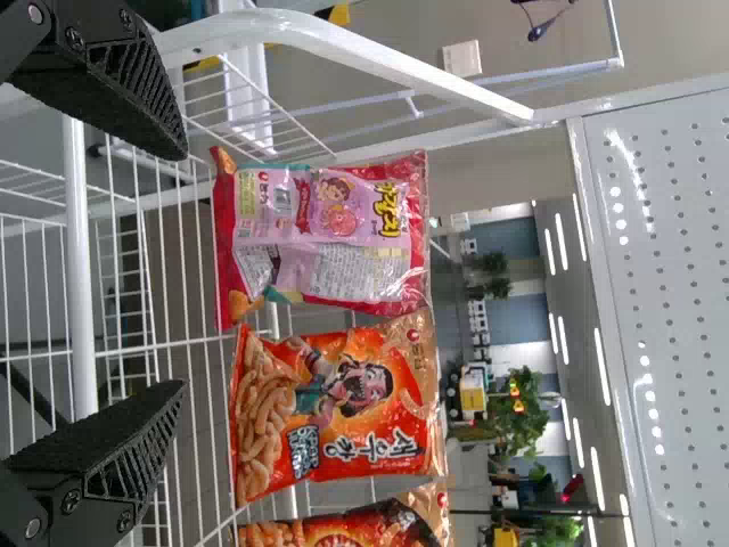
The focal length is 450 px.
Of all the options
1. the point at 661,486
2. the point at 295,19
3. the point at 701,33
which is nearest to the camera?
the point at 295,19

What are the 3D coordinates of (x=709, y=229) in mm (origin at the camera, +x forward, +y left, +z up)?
(398, -311, 36)

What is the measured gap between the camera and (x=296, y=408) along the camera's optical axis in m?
0.406

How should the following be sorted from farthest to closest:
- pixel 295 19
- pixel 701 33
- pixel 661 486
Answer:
pixel 701 33 → pixel 661 486 → pixel 295 19

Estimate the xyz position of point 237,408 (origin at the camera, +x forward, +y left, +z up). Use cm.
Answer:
(41.0, 11.6, -12.8)

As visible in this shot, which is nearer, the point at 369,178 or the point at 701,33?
the point at 369,178

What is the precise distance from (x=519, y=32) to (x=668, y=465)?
1422 mm

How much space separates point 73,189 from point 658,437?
0.507m

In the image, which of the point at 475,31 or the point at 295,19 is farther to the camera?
the point at 475,31

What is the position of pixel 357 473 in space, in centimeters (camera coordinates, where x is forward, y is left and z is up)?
(43.0, 0.6, -19.7)

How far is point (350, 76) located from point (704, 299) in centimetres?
146.7

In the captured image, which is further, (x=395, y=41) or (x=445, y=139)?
(x=395, y=41)

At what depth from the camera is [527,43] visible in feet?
4.669

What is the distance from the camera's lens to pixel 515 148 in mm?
1412

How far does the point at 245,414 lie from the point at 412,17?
1.561 metres

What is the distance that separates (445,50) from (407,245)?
4.251 feet

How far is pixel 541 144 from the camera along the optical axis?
1.386 metres

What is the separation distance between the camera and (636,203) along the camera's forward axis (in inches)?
16.34

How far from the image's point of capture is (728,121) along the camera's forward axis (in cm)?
40.3

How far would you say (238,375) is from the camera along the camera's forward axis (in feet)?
1.349

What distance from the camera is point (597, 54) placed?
1356 mm

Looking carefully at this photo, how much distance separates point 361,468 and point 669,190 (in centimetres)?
38.8

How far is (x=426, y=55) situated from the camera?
152.7 centimetres
